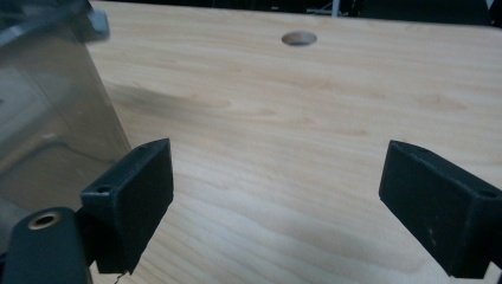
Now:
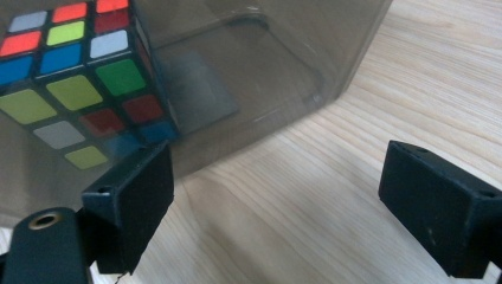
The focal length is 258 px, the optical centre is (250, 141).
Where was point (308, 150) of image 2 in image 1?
hidden
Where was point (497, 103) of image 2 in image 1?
[204, 148]
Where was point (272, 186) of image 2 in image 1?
hidden
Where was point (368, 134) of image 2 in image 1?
hidden
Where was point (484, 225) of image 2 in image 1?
on the gripper
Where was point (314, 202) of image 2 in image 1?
hidden
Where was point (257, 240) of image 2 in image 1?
out of view
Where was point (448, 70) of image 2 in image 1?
[182, 131]
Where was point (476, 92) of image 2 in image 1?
[194, 143]
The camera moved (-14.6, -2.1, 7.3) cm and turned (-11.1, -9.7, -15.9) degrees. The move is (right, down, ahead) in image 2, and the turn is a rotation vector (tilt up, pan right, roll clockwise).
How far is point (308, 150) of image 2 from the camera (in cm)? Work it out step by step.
In image 1: hidden, so can't triangulate
Depth ≈ 14.2 cm
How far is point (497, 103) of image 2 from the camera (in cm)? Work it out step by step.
In image 1: (204, 148)
Lens distortion: small
Corrected for the turn = (204, 148) rotated by (11.1, 9.7, 15.9) degrees = (254, 91)
Shift in x = 254 - 497 = -243 px
Pixels from centre = 254 - 250 = 4 px
Depth = (focal length × move right - pixels from centre × move ahead) / shift = (258 × (-14.6) - 4 × 7.3) / (-243) = (-3766.8 - 29.2) / (-243) = -3796 / (-243) = 15.6 cm
